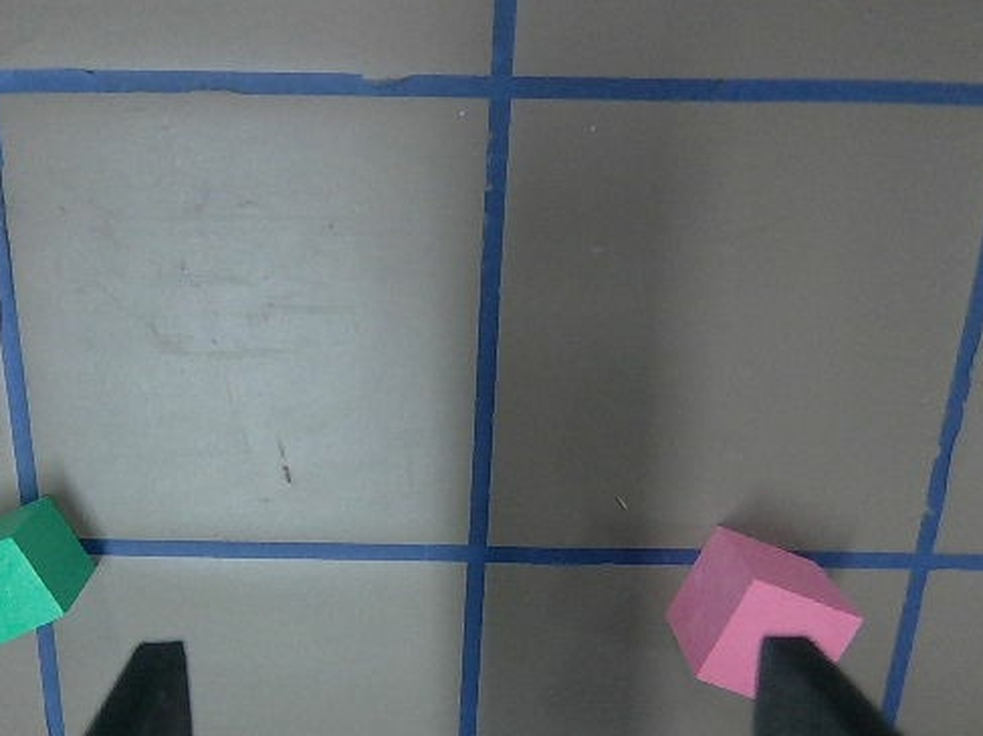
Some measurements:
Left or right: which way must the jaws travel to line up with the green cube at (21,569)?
For the green cube at (21,569), it's left.
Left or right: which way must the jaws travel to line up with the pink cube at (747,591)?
For the pink cube at (747,591), it's right.
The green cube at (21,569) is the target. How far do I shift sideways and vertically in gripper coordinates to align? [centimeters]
The gripper should go 20.2 cm left and 9.0 cm down.
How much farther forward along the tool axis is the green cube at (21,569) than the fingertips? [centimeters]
The green cube at (21,569): 27.8 cm.
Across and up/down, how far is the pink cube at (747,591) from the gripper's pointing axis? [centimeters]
In the gripper frame, pointing the fingers straight at the pink cube at (747,591) calls for a shift of 14.5 cm right and 9.8 cm down.
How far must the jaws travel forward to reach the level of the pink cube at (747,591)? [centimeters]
About 27.8 cm along the axis.
